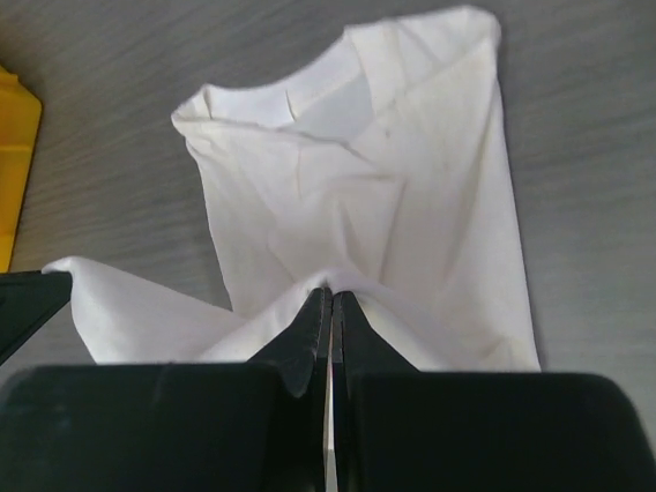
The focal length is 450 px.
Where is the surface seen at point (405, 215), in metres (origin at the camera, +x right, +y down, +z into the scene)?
(0.053, -0.021, 0.304)

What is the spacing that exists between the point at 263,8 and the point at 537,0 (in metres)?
0.188

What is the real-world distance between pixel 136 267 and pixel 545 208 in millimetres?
375

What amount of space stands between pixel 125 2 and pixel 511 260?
0.387 meters

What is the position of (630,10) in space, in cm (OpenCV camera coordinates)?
(15.4, -12.0, 22.3)

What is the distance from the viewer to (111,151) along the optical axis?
17.41 inches

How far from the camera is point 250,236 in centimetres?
37.2

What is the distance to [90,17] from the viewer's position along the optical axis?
425mm

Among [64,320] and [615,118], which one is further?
[64,320]

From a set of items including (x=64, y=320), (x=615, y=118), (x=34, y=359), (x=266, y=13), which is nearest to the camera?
(x=615, y=118)

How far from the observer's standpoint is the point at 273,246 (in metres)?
0.361

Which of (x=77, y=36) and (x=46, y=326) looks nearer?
(x=77, y=36)

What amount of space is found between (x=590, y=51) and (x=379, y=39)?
0.122 meters

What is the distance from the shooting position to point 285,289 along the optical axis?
0.361 metres

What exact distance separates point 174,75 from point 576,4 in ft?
0.992

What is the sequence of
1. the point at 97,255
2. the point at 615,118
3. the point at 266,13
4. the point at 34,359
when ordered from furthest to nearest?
the point at 34,359 > the point at 97,255 > the point at 266,13 > the point at 615,118

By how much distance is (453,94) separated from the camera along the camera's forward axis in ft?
0.896

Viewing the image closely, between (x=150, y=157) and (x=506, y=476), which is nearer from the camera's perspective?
(x=506, y=476)

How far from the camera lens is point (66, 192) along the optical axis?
492 mm

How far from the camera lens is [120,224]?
1.492 feet

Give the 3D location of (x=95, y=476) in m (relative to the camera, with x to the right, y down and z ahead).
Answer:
(-0.016, 0.015, 0.031)

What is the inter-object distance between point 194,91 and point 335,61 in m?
0.135

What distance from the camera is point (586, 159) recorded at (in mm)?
244
